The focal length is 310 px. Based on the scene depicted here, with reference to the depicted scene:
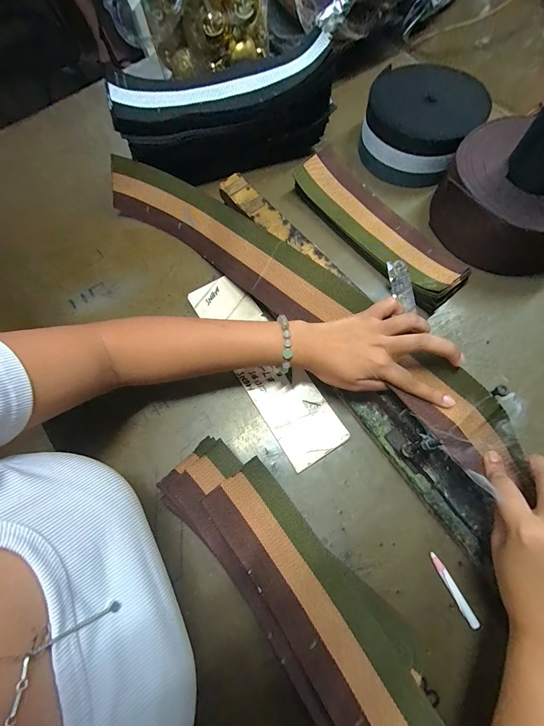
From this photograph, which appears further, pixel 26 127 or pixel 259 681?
pixel 26 127

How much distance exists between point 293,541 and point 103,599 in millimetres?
181

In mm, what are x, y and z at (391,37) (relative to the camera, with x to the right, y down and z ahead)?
(236, -643, 611)

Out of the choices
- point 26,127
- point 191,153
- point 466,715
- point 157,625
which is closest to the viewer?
point 157,625

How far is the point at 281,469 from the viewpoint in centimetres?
35.4

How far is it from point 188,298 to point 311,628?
396mm

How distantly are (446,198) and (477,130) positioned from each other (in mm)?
98

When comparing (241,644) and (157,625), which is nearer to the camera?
(157,625)

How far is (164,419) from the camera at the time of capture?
381 mm

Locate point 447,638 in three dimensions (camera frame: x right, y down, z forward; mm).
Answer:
(169, 265, 297)

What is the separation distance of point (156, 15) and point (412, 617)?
0.872 m

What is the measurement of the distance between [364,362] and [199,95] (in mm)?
422

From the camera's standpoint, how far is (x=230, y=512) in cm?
32.8

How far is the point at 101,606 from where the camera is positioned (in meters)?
0.200

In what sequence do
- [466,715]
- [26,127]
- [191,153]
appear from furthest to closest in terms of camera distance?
[26,127] → [191,153] → [466,715]

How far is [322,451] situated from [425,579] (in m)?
0.160

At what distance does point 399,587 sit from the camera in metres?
0.314

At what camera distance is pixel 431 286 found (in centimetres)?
39.0

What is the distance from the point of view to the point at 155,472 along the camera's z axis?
36.1 cm

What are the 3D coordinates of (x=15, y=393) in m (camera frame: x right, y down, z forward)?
(-0.182, 0.022, 0.219)

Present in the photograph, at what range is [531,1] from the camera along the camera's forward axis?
0.646m

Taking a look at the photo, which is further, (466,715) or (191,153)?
(191,153)

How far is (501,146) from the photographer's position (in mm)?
396
